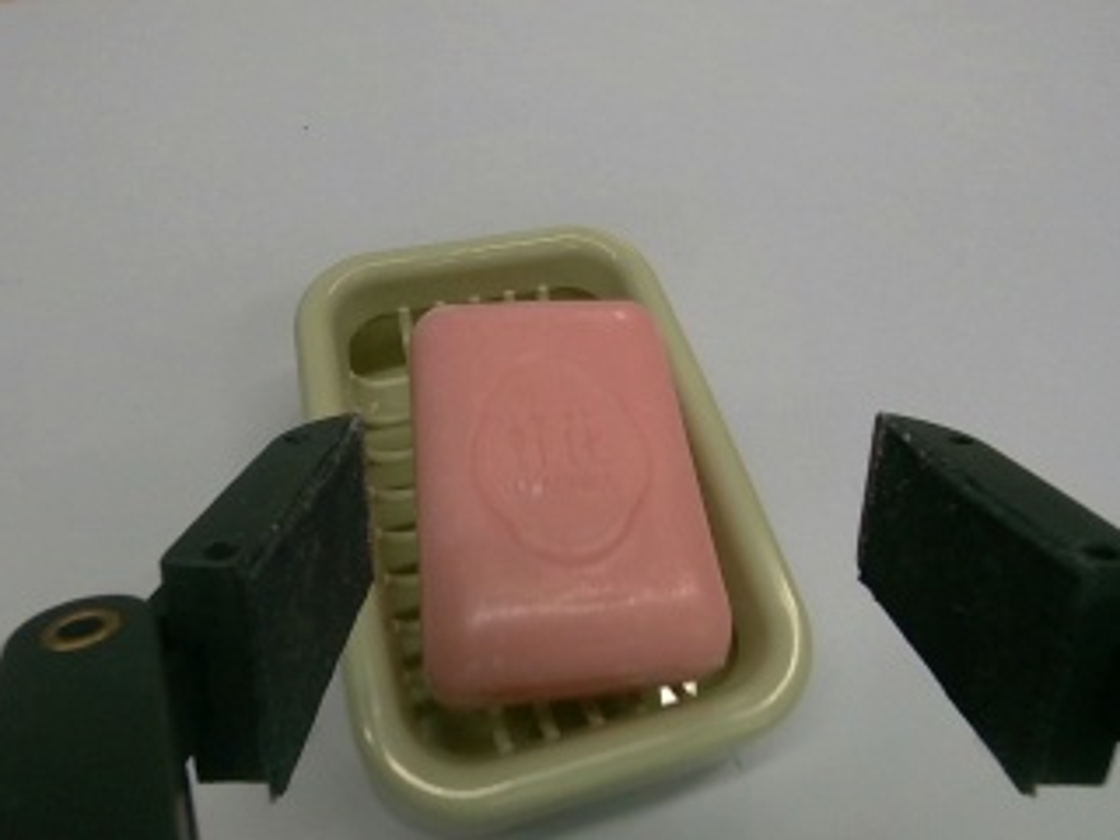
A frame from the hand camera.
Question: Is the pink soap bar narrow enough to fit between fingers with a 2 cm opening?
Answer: No

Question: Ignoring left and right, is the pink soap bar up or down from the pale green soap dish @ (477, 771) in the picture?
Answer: Up

